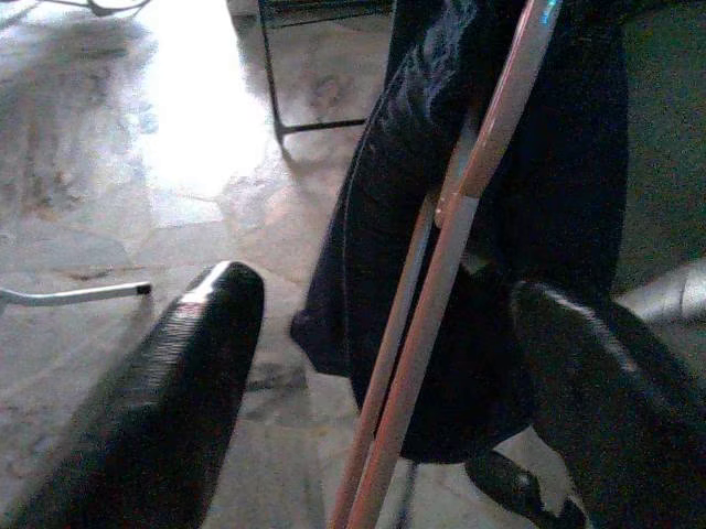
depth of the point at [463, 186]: 117 millimeters
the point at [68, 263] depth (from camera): 978 millimeters
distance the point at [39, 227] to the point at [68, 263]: 152 millimeters
